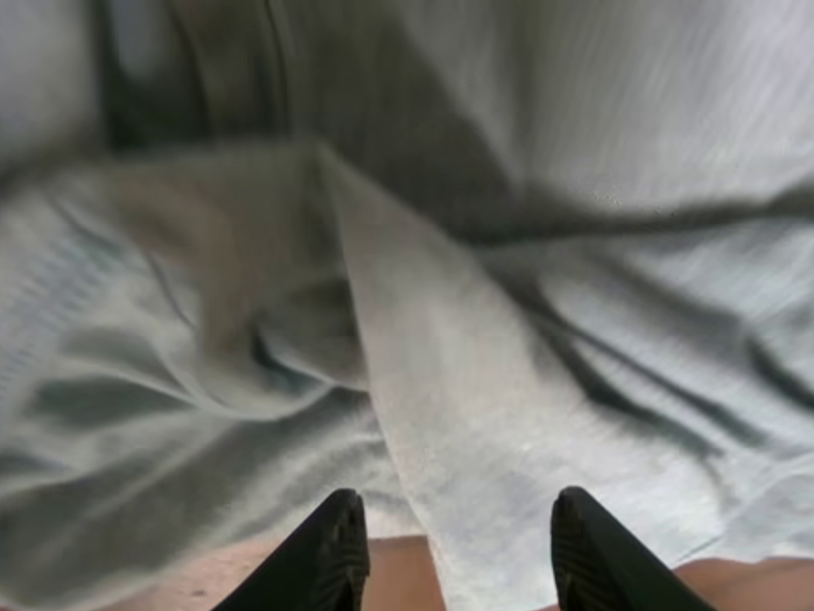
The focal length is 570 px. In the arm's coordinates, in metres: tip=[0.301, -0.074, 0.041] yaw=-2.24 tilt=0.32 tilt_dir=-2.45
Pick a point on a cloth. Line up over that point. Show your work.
Cloth: pixel (601, 287)
Spot straight below the gripper: (410, 401)
Error right in the picture ≈ 0.051 m
Error up in the picture ≈ 0.015 m
Picture right, in the arm's axes = (cos(yaw), sin(yaw)) = (cos(-2.24), sin(-2.24)) = (-0.620, -0.784)
Picture up, in the arm's axes = (-sin(yaw), cos(yaw)) = (0.784, -0.620)
Move = error right × picture right + error up × picture up = 0.051 × (-0.620, -0.784) + 0.015 × (0.784, -0.620) = (-0.020, -0.049) m
Goal = tip + move = (0.301, -0.074) + (-0.020, -0.049) = (0.281, -0.123) m
Length of the move = √((-0.020)² + (-0.049)²) = 0.053 m
Already lined up (within 0.02 m)? 0.053 ≥ 0.02, so no
